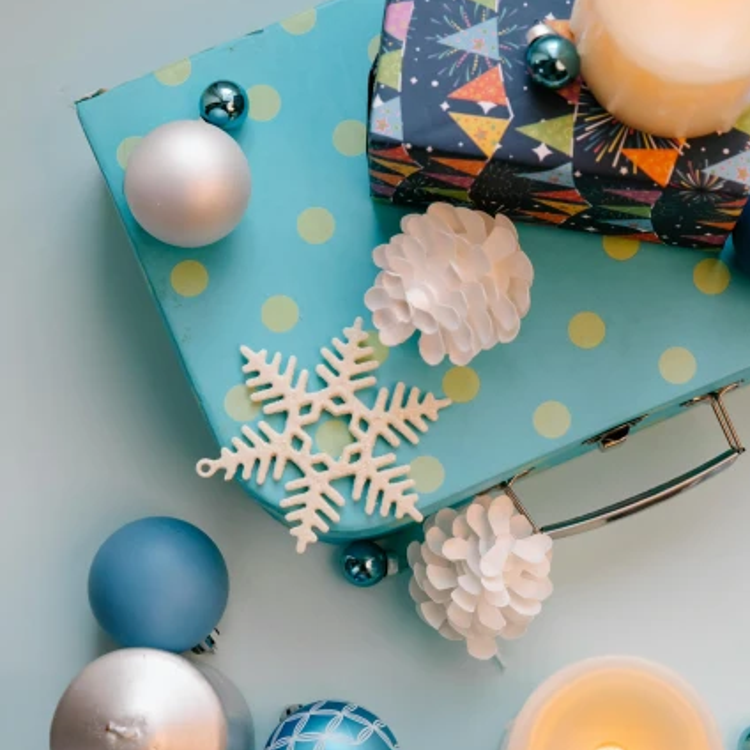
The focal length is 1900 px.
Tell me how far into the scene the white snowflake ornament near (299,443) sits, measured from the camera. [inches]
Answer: 27.7
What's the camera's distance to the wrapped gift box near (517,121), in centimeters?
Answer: 65.8
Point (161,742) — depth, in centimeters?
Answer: 64.8
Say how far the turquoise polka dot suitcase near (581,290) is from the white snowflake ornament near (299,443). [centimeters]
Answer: 12.0
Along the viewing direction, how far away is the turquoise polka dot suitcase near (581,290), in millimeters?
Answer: 712
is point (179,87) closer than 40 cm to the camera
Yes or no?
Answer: No.
